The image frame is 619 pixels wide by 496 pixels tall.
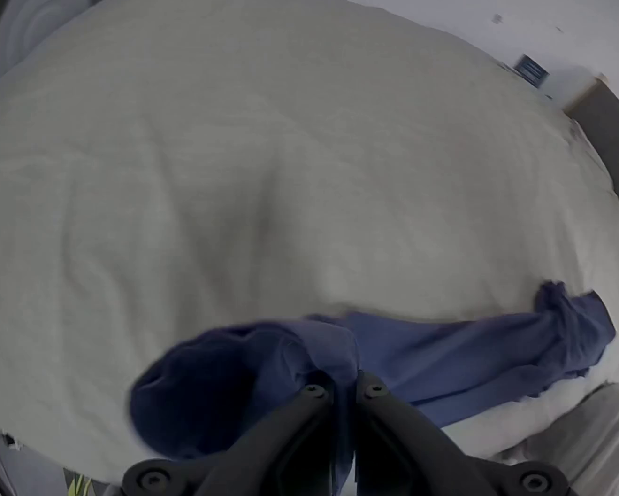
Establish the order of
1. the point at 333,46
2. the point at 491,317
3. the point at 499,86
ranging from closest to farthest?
the point at 491,317 < the point at 333,46 < the point at 499,86

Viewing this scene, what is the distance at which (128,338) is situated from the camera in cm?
18.3

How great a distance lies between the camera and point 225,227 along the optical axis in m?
0.24

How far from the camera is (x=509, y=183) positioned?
36.2 cm

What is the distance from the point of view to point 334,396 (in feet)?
0.28

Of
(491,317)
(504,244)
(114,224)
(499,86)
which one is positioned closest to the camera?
(114,224)

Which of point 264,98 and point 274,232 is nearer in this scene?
point 274,232

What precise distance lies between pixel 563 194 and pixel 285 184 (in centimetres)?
62.3

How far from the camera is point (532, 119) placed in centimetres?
53.2

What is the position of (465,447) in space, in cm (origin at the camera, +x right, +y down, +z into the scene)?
(16.2, 22.0, 20.1)

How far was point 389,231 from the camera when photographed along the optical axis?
0.886 ft

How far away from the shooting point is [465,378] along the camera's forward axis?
21.0cm

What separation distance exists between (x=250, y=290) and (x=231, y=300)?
0.060 feet

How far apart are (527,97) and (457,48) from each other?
30.5cm

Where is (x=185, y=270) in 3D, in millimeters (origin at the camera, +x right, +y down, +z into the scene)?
(-107, 19, 215)

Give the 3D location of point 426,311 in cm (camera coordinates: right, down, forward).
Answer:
(11.7, 6.4, 24.5)

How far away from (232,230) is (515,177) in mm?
480

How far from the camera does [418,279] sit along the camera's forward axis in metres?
0.26

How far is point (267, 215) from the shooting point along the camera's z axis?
0.25m

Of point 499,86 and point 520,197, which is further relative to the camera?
point 499,86

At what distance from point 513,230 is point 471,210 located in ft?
0.30

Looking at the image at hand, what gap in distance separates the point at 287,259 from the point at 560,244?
499 mm

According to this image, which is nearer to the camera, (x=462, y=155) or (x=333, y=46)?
(x=462, y=155)
